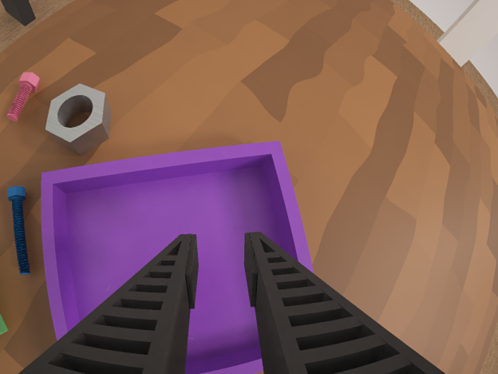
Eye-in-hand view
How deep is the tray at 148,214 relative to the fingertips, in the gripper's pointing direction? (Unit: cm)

4.4 centimeters

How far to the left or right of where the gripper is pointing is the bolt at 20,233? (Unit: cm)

11.9 centimeters to the left

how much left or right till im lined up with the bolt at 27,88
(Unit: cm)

14.6 centimeters to the left

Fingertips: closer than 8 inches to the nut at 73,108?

yep

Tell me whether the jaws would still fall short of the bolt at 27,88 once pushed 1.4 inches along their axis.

yep

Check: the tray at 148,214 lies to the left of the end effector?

yep

